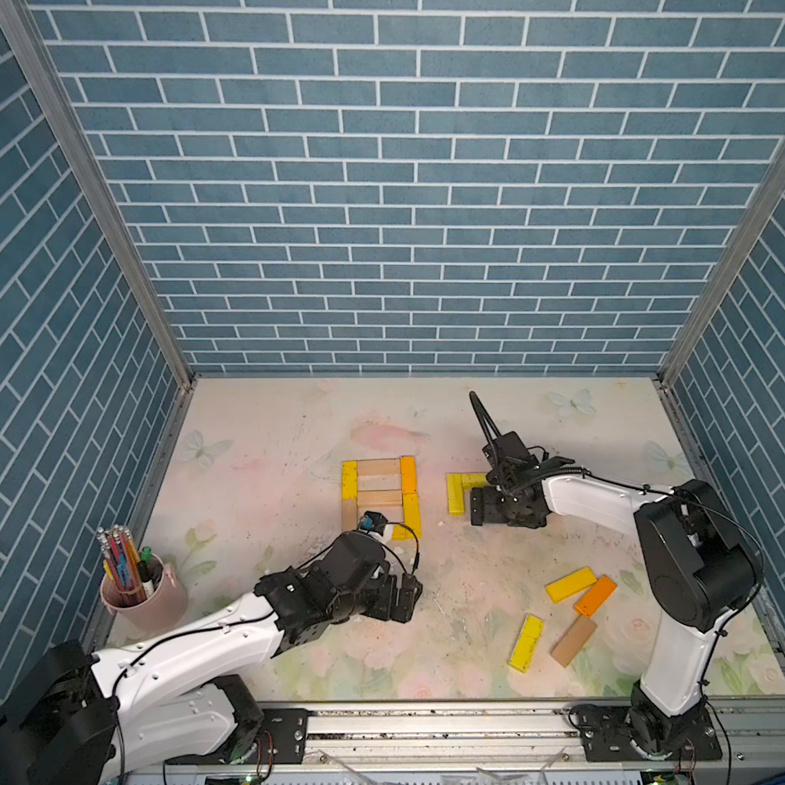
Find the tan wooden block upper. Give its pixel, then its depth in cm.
(366, 467), 105.6 cm
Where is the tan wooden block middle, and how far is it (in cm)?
(348, 507), 99.6 cm
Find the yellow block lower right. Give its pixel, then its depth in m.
(522, 650), 0.829 m
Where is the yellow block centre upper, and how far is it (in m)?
(412, 507), 0.994 m
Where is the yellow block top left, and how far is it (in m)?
(350, 469), 1.047 m
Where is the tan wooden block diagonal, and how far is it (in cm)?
(364, 496), 101.2 cm
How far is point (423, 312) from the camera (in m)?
1.129
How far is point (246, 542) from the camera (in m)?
0.957
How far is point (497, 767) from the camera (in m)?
0.730
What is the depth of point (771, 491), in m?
0.925
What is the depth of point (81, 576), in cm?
87.6
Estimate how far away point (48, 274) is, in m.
0.802
